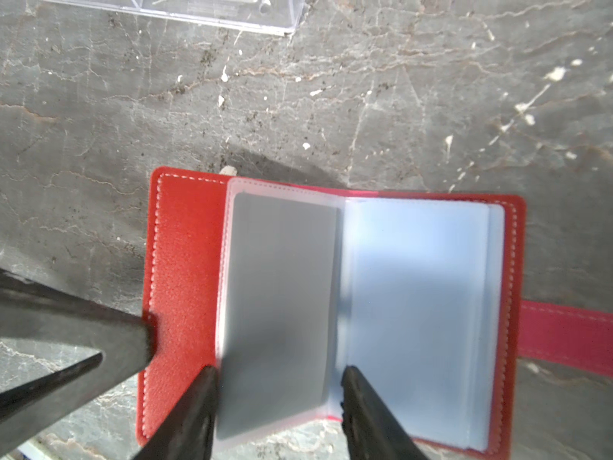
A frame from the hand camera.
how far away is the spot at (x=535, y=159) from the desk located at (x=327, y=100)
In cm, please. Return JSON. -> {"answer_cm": 9.5}
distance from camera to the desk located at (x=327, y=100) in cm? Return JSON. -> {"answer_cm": 13.3}
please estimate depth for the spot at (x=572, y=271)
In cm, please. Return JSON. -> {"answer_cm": 11.9}
